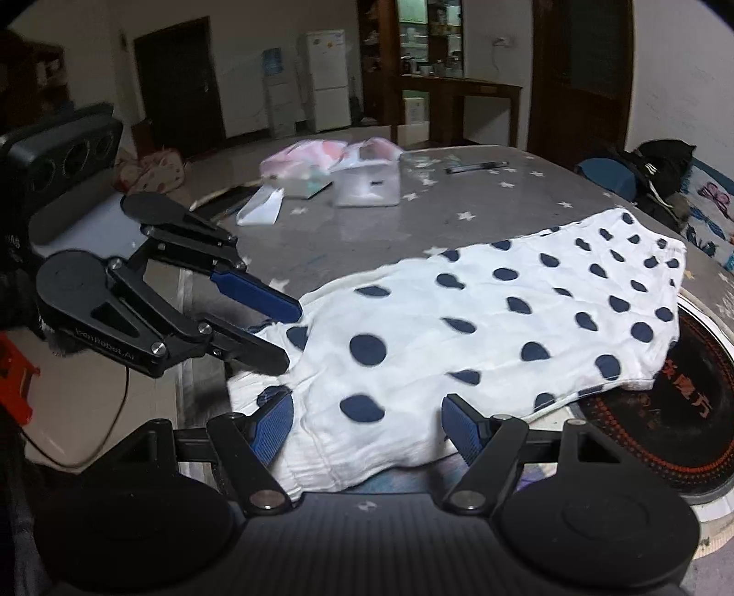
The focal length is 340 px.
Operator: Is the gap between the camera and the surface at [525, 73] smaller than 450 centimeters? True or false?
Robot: true
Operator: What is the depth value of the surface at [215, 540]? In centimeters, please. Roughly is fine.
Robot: 4
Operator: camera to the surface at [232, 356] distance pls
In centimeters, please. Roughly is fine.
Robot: 17
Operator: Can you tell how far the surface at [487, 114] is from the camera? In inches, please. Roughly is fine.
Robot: 99
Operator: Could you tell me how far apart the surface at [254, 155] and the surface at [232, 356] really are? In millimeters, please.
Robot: 3976
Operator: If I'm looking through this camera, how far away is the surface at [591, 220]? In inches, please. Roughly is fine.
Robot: 13
